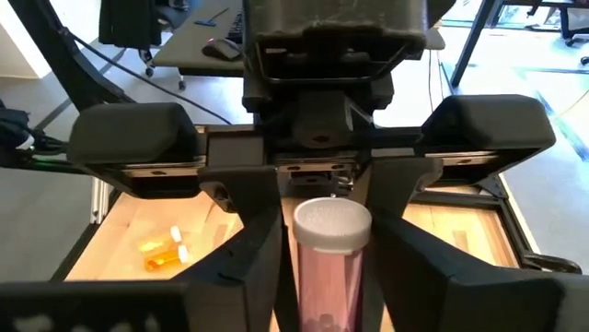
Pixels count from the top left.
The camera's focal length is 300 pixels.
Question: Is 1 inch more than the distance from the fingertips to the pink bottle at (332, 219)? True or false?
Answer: True.

